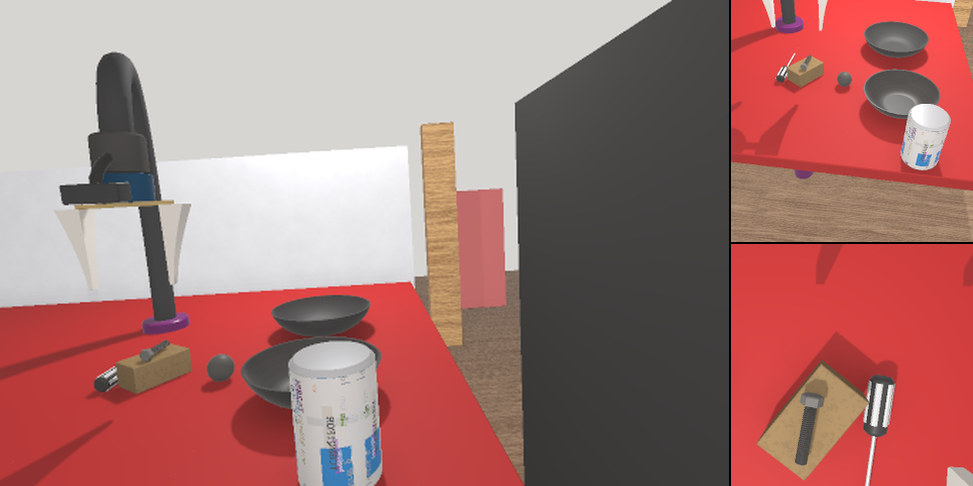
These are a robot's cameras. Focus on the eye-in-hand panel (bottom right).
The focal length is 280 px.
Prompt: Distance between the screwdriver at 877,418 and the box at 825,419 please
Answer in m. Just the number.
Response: 0.046

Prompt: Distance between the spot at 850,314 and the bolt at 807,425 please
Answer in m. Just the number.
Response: 0.105

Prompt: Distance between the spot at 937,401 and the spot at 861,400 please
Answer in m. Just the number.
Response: 0.084

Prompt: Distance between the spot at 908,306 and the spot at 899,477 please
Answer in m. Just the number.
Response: 0.160

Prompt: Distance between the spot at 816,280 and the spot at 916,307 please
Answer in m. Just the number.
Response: 0.093

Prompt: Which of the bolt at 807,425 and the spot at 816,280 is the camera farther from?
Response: spot at 816,280

